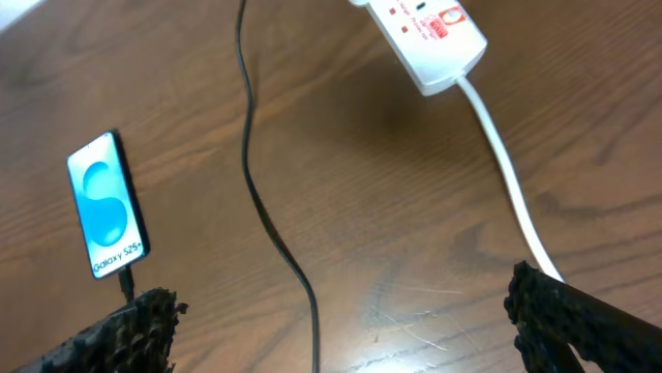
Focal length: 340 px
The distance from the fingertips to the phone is 377 mm.
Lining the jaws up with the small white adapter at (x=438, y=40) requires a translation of 92 mm right and 65 mm up.
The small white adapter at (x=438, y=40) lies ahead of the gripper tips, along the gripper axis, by 239 mm.
